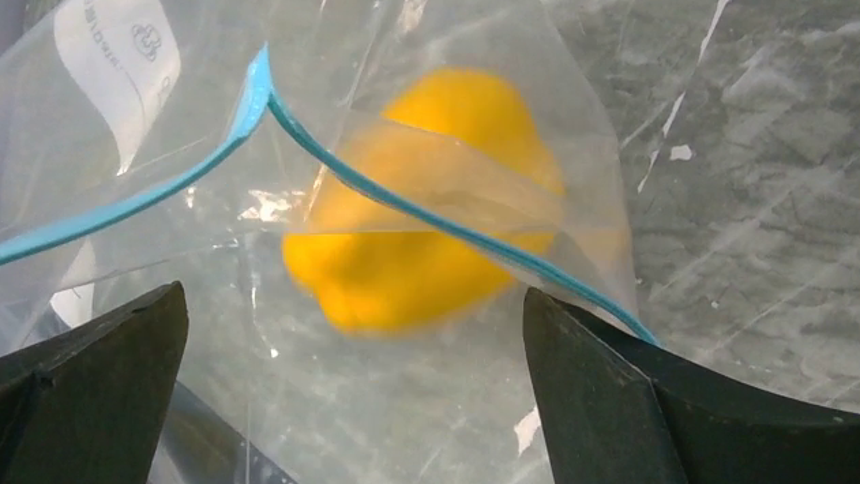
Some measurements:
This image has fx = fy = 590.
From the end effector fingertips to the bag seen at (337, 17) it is 21.3 cm.
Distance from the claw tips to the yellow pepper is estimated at 7.2 cm.
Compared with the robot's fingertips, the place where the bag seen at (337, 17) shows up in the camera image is higher.
